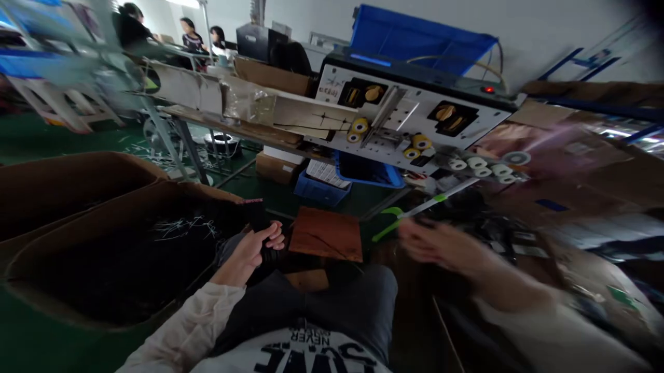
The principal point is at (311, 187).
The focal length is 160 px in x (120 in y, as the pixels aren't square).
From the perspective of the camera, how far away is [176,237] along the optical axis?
674 mm

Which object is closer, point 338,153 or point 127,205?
point 338,153

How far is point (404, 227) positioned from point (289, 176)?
116.2 centimetres

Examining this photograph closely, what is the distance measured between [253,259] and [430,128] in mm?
574

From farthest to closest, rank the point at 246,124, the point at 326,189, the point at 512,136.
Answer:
the point at 512,136 > the point at 326,189 > the point at 246,124

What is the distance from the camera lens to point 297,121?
1.517ft

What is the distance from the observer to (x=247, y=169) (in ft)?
5.062

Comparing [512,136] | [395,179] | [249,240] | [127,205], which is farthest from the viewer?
[512,136]

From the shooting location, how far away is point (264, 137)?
0.603 meters

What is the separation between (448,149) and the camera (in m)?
0.429

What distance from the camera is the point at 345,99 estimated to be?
16.01 inches

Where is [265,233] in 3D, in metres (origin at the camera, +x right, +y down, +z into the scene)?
(-0.093, 0.123, 0.331)

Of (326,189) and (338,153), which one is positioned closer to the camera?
(338,153)

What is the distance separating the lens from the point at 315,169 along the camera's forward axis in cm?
114.1

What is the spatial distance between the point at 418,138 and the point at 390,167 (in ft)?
0.679

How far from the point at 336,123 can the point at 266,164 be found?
3.028ft

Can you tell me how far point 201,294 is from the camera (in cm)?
26.3

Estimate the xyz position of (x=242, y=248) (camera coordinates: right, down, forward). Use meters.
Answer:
(-0.131, 0.153, 0.310)

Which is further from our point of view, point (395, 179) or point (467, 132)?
point (395, 179)

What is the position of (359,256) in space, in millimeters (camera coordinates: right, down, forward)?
(177, 326, 585)

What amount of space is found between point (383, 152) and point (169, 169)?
169.6cm

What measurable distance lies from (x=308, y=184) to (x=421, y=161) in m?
0.889

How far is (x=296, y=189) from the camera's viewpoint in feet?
4.440
